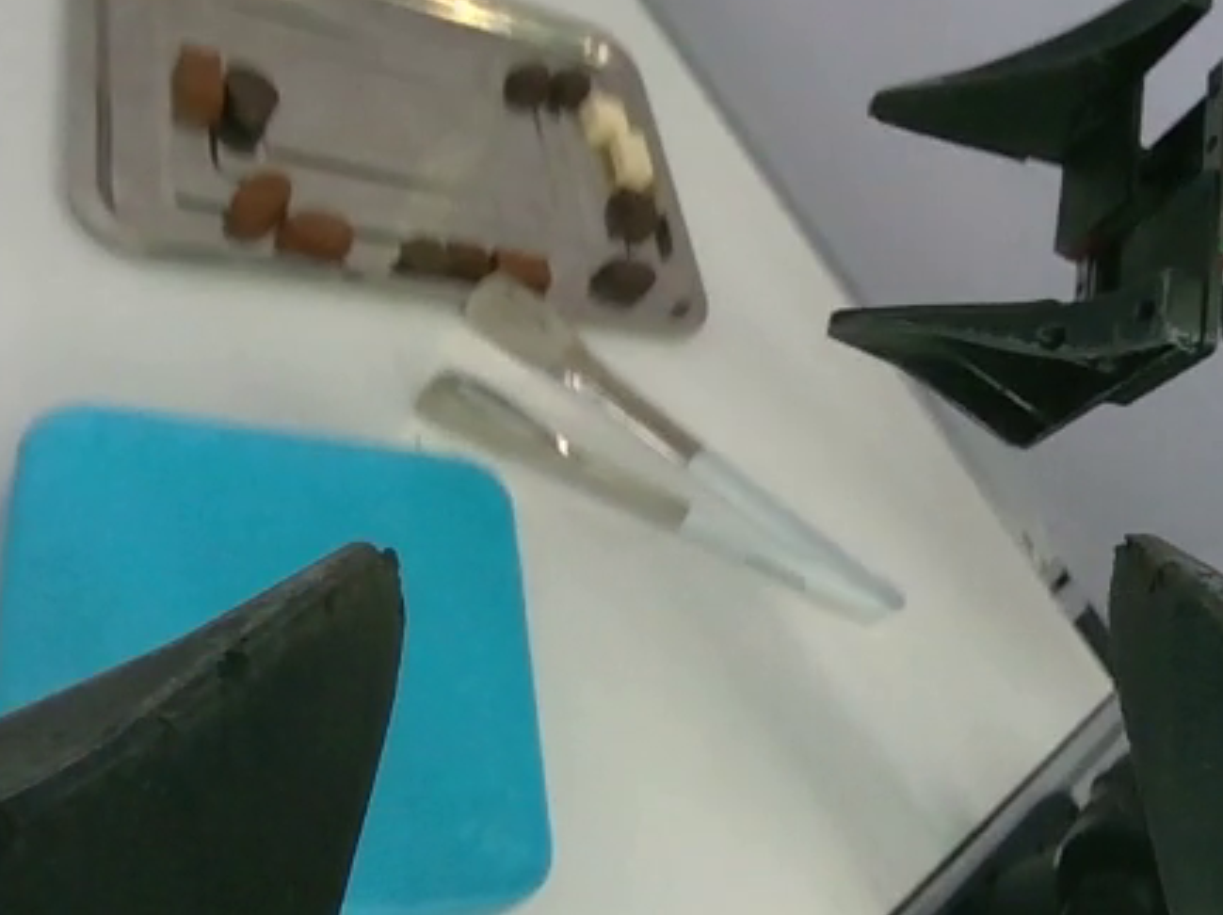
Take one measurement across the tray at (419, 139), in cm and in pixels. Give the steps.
Physical size ~ 34.2 cm
Edges: (71, 59), (663, 147)
Size in pixels = sqrt((663 - 71)**2 + (147 - 59)**2) = 599 px
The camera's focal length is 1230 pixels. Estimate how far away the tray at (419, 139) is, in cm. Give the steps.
Depth = focal length * physical size / size in pixels = 1230 * 34.2 / 599 = 70.2 cm
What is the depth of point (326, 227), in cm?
60.0
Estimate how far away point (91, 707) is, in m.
0.093
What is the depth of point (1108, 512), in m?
0.873
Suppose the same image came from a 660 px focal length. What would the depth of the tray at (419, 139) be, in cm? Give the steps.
Depth = focal length * physical size / size in pixels = 660 * 34.2 / 599 = 37.7 cm
